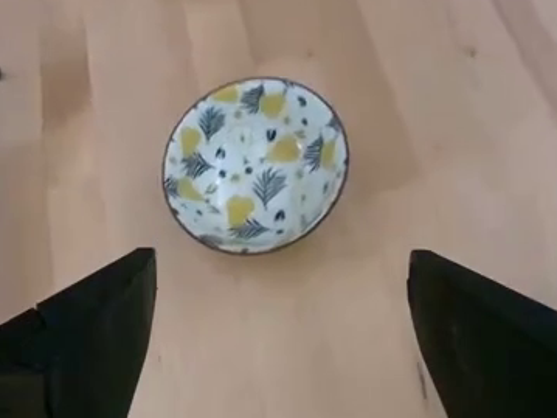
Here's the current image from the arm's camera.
> Locate a bowl with one point. (Use 'absent' if it's out of view.)
(x=256, y=165)
